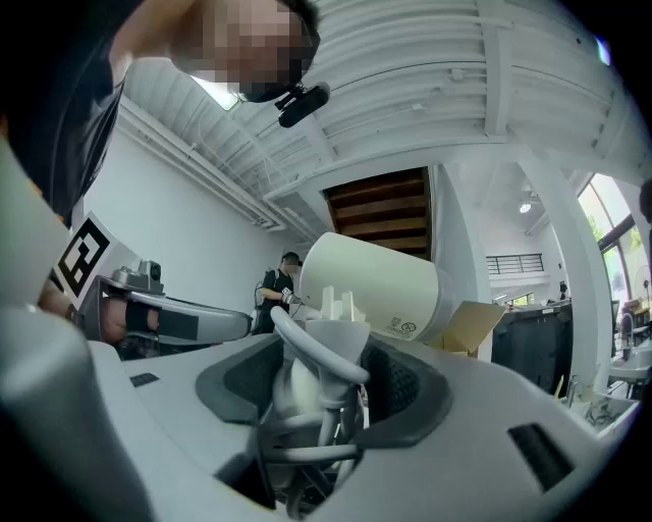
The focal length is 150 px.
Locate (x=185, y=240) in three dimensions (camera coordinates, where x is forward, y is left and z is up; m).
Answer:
(1.668, 1.914, 0.251)

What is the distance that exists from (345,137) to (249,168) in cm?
136.0

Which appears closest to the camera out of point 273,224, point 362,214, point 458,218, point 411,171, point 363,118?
point 458,218

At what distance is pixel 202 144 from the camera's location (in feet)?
4.578

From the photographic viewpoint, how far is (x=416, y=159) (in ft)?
3.935

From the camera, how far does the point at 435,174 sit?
1482 mm

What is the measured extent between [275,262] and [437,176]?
2.907 m

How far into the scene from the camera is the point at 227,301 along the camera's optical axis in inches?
83.49

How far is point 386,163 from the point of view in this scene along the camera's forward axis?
132.4 cm

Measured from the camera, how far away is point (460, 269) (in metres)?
1.033

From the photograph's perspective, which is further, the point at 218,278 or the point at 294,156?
the point at 218,278

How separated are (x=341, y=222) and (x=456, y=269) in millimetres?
1544

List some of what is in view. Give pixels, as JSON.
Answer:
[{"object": "cord", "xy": [306, 351]}]

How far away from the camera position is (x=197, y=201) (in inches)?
69.73

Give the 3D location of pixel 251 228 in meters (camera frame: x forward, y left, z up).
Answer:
(2.513, 1.310, 0.518)

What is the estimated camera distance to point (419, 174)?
4.796 feet

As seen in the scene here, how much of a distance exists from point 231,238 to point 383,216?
7.526 ft

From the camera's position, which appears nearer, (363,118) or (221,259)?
(363,118)
